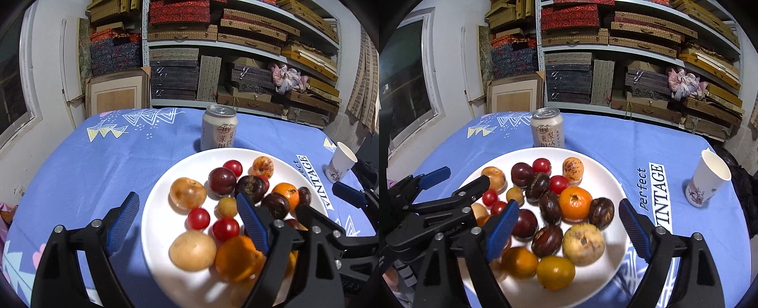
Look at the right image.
the white drink can at (547,130) real width	0.061 m
